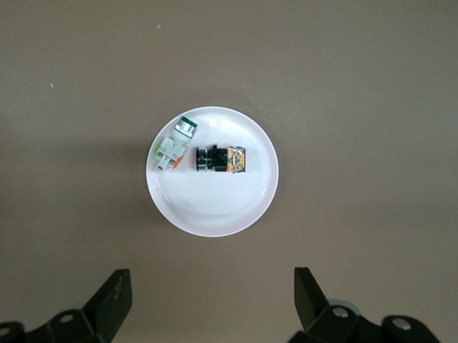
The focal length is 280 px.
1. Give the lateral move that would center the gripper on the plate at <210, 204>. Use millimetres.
Should be 16 millimetres left.
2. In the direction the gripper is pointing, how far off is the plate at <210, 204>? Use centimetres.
24.7 centimetres ahead.
